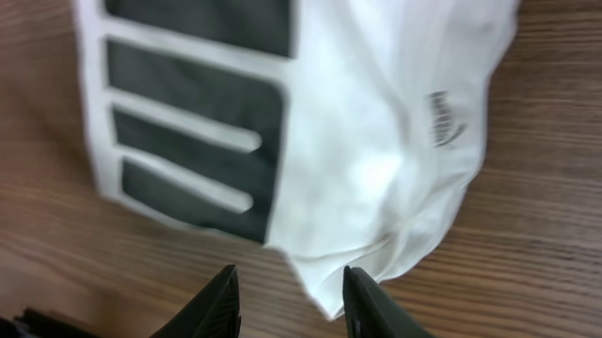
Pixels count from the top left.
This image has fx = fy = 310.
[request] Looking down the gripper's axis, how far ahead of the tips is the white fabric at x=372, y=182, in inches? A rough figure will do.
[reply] 3 inches
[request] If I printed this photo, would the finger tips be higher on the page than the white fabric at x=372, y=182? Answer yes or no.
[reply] no
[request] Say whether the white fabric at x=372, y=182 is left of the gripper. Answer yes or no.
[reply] no
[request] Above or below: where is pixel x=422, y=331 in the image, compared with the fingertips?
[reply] below
